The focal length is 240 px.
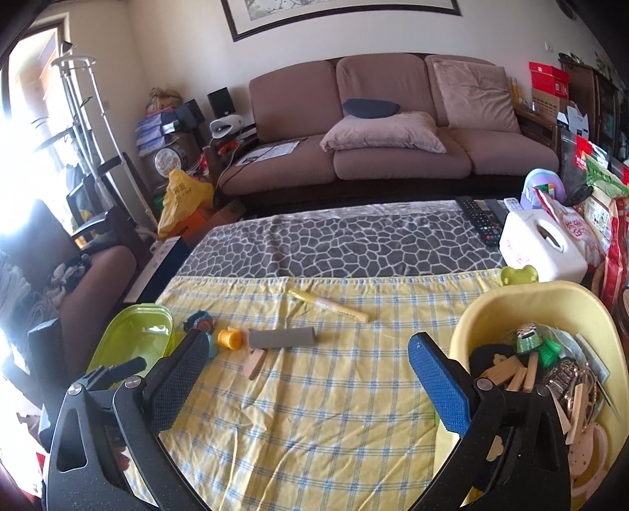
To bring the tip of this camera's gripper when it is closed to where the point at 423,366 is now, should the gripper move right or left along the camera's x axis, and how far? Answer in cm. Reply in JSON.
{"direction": "right", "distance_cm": 4.9}

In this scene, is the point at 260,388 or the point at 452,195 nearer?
the point at 260,388

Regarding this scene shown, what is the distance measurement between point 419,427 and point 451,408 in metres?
0.226

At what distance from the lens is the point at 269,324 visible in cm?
38.8

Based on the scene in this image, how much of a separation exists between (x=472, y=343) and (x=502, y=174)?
1.104 meters

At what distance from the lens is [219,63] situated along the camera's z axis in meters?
1.301

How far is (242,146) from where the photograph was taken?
1337 millimetres

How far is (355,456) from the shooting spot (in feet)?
0.691

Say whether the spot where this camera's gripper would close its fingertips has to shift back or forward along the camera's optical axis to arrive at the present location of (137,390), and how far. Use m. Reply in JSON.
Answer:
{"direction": "back", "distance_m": 0.071}

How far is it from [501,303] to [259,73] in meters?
1.900

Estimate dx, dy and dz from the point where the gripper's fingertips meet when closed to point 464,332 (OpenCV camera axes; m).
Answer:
(0.116, 0.017, 0.020)

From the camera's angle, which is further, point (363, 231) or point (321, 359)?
point (363, 231)

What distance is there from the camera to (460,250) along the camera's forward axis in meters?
0.409

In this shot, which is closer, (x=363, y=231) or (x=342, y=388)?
(x=342, y=388)

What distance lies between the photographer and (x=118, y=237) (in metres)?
0.807

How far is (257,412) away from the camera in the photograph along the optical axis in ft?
0.902

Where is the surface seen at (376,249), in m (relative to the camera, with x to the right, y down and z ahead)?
(0.136, -0.024, 0.474)

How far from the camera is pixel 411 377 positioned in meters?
0.269

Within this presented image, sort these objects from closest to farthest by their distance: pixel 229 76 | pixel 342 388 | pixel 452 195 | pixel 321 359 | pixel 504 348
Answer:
1. pixel 504 348
2. pixel 342 388
3. pixel 321 359
4. pixel 452 195
5. pixel 229 76

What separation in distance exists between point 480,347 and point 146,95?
2466 mm

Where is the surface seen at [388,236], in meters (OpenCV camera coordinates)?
(0.170, -0.053, 0.495)

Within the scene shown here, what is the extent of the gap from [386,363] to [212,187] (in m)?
1.191

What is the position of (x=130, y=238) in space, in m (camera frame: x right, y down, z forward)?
(-0.771, -0.099, 0.840)

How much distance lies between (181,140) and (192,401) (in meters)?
1.763

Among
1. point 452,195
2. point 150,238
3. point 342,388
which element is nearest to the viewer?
point 342,388

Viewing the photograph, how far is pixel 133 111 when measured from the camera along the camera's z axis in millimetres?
1281

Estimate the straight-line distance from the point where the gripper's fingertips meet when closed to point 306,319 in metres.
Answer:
0.261
